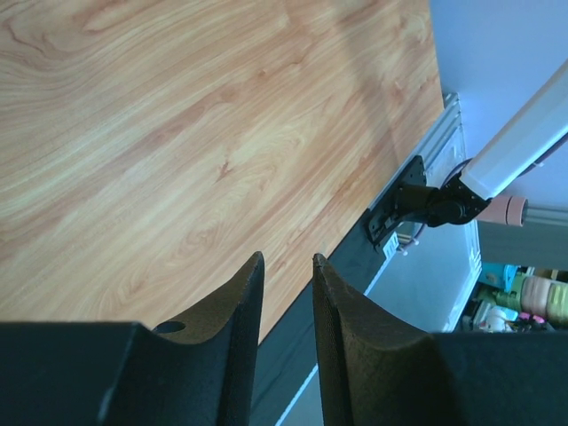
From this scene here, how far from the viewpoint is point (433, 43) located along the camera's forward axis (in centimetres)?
62.7

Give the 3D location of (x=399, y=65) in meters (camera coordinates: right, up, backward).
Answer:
(0.177, 0.243, -0.556)

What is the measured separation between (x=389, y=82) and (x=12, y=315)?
0.541 metres

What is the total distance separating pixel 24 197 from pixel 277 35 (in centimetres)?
28.3

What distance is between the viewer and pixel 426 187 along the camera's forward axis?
56.2 centimetres

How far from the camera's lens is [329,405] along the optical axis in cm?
8.2

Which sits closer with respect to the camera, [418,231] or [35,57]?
[35,57]

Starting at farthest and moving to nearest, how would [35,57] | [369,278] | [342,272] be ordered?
[369,278] > [342,272] > [35,57]

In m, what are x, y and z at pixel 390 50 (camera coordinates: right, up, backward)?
(0.156, 0.256, -0.532)

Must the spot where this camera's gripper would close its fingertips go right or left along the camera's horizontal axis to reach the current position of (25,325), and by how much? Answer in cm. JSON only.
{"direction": "left", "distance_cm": 2.5}

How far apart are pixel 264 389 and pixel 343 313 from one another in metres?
0.403

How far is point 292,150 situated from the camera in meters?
0.414

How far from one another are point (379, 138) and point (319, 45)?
184 mm

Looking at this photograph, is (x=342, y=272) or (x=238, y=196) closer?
(x=238, y=196)

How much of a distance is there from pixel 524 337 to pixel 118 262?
306 mm

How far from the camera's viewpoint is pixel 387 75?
53.5 centimetres

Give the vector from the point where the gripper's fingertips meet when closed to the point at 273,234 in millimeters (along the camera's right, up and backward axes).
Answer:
(-18, -2, -264)

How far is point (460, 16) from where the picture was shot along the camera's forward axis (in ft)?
2.071

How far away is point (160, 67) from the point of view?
11.34 inches

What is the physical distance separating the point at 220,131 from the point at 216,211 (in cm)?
7.9

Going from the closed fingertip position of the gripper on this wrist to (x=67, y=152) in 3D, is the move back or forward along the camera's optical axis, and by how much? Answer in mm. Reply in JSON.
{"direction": "forward", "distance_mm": 101}

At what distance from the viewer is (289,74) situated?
0.392m

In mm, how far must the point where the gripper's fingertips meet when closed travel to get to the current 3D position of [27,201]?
204

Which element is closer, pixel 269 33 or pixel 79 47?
pixel 79 47

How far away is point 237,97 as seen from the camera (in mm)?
347

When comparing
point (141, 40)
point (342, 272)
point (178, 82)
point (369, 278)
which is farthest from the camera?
point (369, 278)

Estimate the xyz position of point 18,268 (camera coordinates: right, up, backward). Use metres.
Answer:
(-0.191, -0.037, -0.240)
